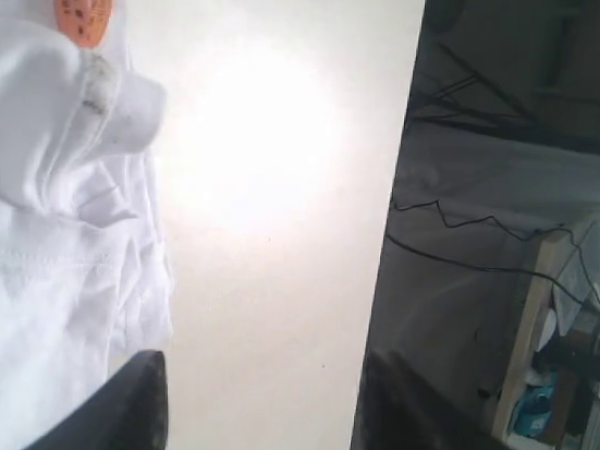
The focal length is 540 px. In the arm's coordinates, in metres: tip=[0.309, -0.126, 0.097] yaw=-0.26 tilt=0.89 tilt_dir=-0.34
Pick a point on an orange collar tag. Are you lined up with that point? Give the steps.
Orange collar tag: pixel (82, 16)
Where the gripper would land, going straight down: (6, 246)
Gap right in the image ≈ 0.038 m
Gap up in the image ≈ 0.071 m
Image right, in the arm's axes = (cos(yaw), sin(yaw)) = (cos(-0.26), sin(-0.26)) = (0.966, -0.257)
Image up, in the arm's axes = (-sin(yaw), cos(yaw)) = (0.257, 0.966)
Move = gap right × image right + gap up × image up = 0.038 × (0.966, -0.257) + 0.071 × (0.257, 0.966) = (0.055, 0.059) m
Target = tip + move = (0.309, -0.126) + (0.055, 0.059) = (0.364, -0.067) m
Distance to move = √(0.055² + 0.059²) = 0.081 m
Lined up (within 0.02 m)? 0.081 ≥ 0.02, so no
